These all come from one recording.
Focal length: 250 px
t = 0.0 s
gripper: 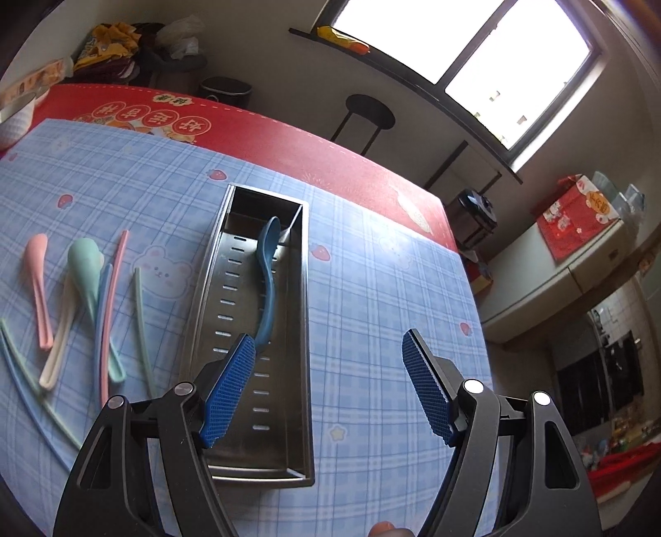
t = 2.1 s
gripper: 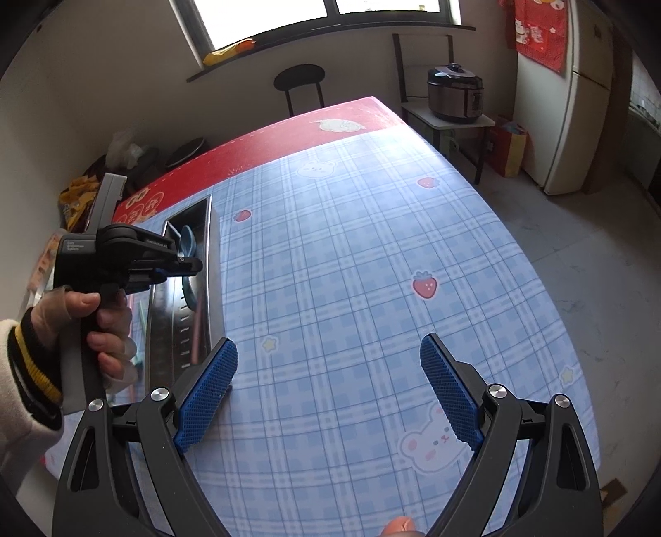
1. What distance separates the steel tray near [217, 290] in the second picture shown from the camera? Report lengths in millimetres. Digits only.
272
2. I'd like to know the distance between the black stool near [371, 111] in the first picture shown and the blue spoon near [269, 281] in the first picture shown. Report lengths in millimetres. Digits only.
1064
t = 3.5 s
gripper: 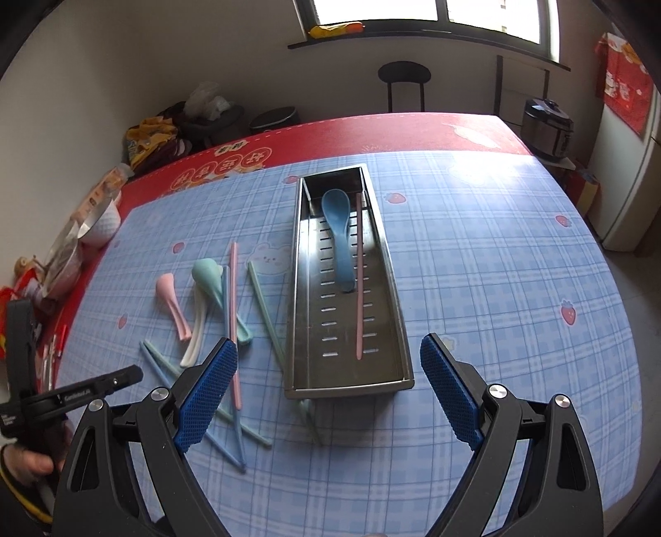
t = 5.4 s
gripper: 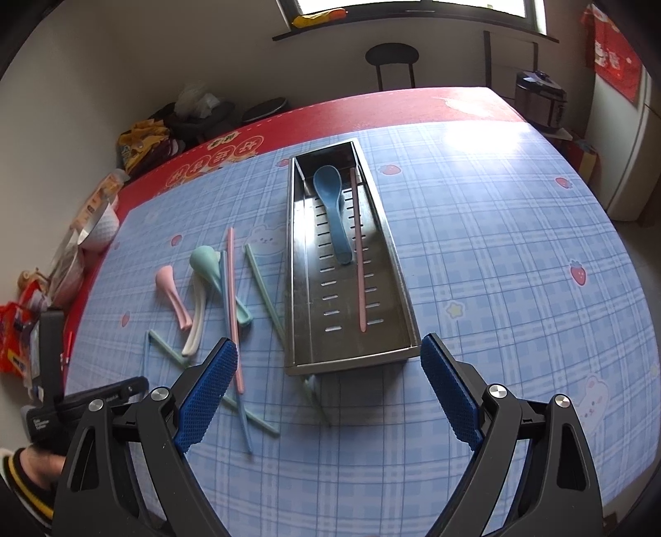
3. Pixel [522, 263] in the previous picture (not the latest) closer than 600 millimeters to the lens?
Yes.
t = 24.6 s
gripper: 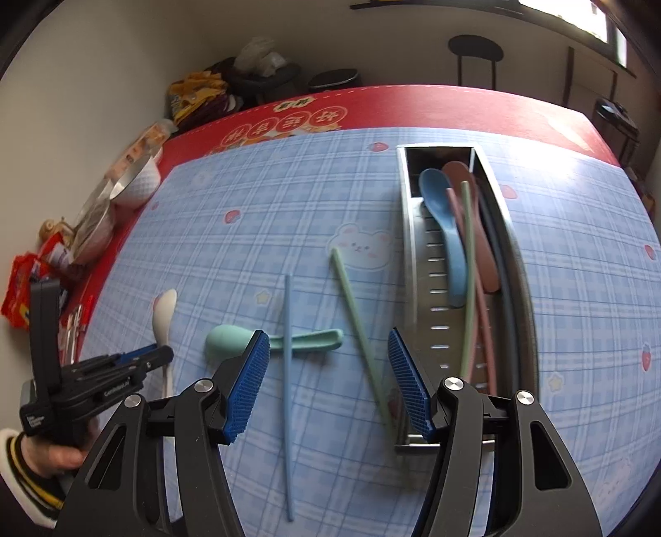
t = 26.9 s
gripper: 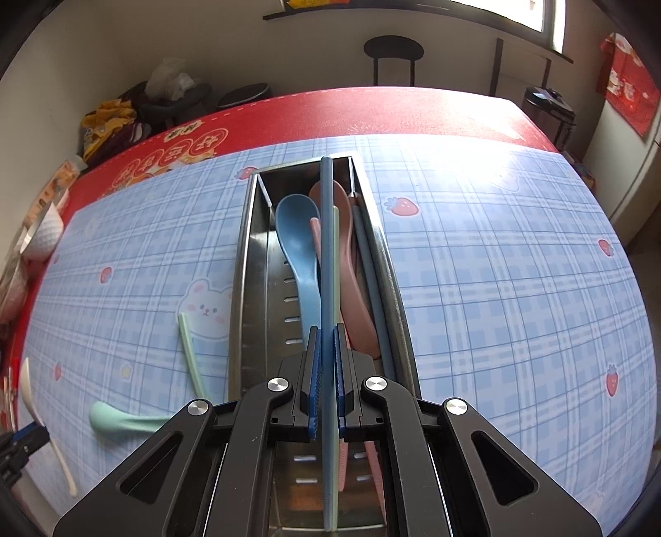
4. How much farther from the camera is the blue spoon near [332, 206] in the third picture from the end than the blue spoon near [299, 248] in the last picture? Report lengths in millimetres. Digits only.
90
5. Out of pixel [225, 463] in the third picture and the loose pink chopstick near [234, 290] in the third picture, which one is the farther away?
loose pink chopstick near [234, 290] in the third picture
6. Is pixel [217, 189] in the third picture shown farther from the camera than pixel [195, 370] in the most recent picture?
Yes.
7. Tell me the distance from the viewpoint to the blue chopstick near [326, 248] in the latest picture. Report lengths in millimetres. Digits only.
136
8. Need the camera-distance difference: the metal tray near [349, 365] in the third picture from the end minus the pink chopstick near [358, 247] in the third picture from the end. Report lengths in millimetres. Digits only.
-92
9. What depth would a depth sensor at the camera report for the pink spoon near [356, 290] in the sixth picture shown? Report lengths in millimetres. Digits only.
156
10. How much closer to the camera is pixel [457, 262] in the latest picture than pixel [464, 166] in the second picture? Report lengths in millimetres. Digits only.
1142
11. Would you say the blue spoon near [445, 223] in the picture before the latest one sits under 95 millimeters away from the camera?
No.
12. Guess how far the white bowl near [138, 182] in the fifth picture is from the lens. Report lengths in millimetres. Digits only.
420
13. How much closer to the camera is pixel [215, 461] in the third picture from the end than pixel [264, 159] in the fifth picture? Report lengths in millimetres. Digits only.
202
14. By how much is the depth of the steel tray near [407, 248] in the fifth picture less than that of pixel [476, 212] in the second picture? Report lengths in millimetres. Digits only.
78
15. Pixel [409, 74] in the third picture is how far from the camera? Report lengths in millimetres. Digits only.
839
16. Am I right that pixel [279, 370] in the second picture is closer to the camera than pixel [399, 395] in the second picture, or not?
No.
